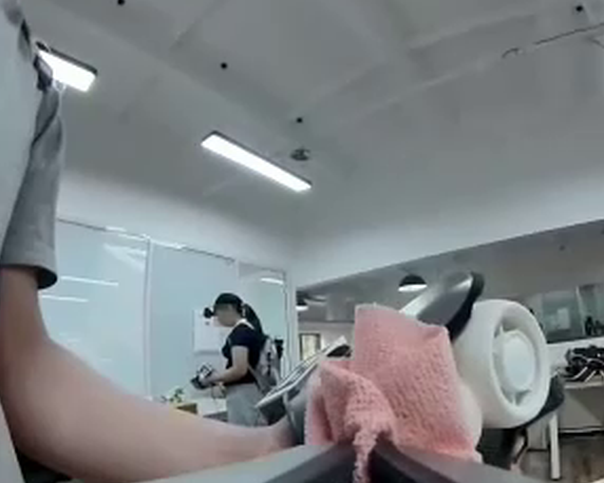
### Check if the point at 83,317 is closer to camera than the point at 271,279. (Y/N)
Y.

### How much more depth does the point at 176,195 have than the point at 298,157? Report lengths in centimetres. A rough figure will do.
97

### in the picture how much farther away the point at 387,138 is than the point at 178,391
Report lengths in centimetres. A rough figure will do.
154

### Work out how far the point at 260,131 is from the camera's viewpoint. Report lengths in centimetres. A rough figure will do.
377

